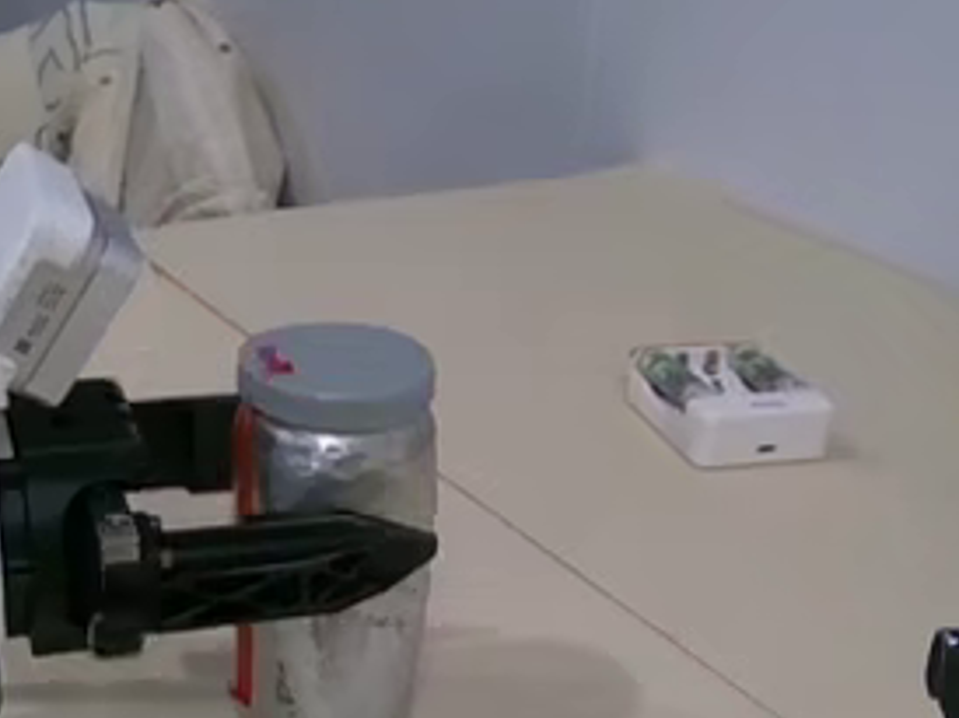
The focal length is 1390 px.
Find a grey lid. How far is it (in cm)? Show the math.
Pixel: (309, 376)
Opposite edges: (239, 376), (432, 376)
Apparent size = 432 - 239 = 193 px
True size: about 4.7 cm
Depth = focal length * true size / apparent size = 1390 * 4.7 / 193 = 33.8 cm
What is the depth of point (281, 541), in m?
0.322
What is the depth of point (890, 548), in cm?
50.3
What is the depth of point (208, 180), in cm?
127.1
